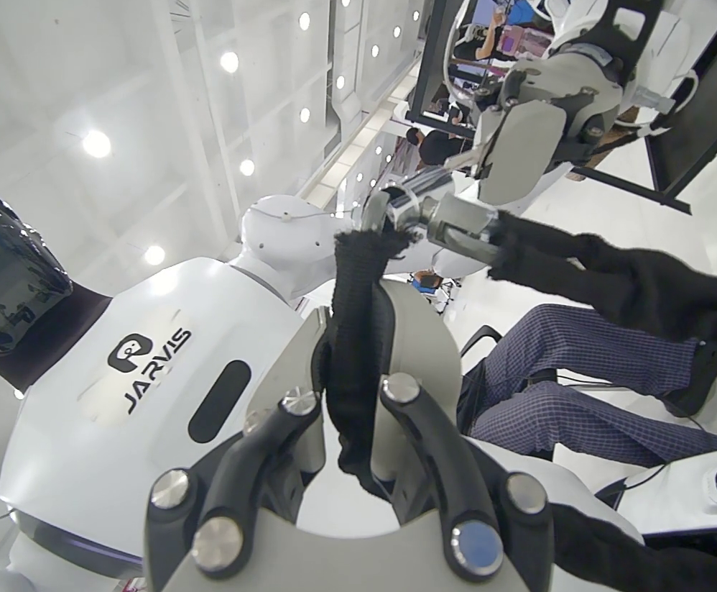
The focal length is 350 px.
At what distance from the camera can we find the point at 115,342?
0.269 m

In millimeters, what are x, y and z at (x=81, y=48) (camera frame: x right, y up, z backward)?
(-2492, 2221, -2973)

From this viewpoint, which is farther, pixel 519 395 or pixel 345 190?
pixel 345 190

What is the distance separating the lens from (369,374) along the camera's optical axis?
10.1 cm

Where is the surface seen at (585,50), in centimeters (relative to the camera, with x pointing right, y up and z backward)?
(15.1, 16.4, -22.4)

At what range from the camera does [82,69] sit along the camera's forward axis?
304.3 centimetres

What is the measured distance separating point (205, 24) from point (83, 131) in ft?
6.279

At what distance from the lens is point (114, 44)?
3.182 meters

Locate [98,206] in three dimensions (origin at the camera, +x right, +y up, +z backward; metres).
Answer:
(-2.775, 0.940, -3.596)

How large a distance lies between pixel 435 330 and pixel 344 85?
26.386 feet

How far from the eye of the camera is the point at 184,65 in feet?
12.837

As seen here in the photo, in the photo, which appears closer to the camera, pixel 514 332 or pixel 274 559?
pixel 274 559

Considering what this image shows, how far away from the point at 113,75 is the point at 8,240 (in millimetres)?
4144

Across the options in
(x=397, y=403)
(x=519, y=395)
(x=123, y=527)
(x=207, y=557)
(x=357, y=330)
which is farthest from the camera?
(x=519, y=395)

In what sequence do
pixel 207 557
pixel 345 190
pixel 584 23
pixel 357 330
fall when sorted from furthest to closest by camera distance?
1. pixel 345 190
2. pixel 584 23
3. pixel 357 330
4. pixel 207 557

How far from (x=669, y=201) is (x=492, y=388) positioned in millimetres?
756

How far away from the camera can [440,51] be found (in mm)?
832

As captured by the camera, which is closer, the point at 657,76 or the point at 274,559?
the point at 274,559

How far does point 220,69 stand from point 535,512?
5367mm

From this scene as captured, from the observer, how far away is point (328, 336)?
0.104 metres

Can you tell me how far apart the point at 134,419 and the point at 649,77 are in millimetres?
451

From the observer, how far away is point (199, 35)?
3861mm

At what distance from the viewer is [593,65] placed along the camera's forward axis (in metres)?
0.218
